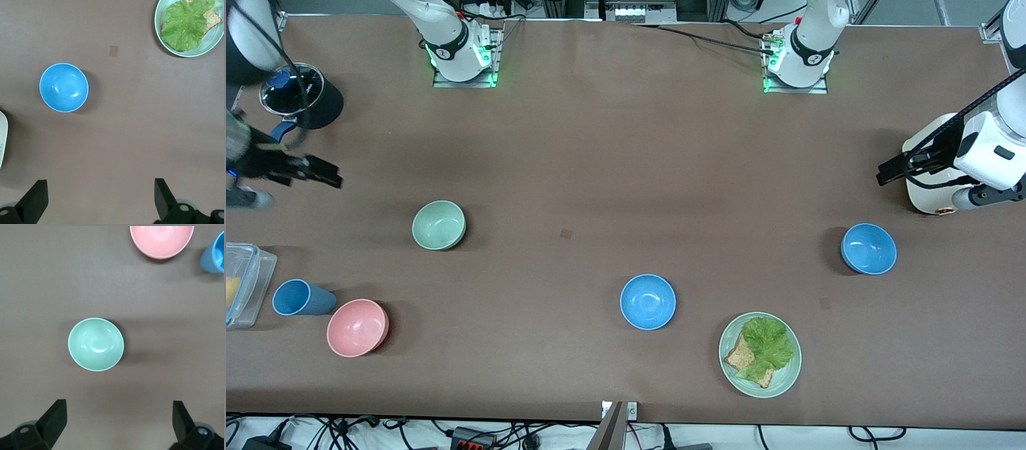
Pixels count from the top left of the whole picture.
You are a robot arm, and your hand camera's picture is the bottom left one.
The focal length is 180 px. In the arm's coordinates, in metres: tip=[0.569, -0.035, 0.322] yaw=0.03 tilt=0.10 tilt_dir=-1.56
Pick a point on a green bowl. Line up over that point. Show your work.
Green bowl: pixel (95, 343)
Where the gripper would land: (128, 334)
Error right in the image: about -0.086 m
Error up in the image: about -0.022 m
Image right, in the arm's axes = (cos(yaw), sin(yaw)) = (cos(0.03), sin(0.03)) = (1.000, 0.030)
Image up, in the arm's axes = (-sin(yaw), cos(yaw)) = (-0.030, 1.000)
Move = error right * image right + error up * image up = -0.086 * (1.000, 0.030) + (-0.022) * (-0.030, 1.000) = (-0.085, -0.025) m
Goal = tip + move = (0.569, -0.035) + (-0.085, -0.025) = (0.484, -0.060) m
Distance to move = sqrt((-0.085)^2 + (-0.025)^2) = 0.089 m
Lined up before moving (within 0.02 m)? 0.089 >= 0.02, so no
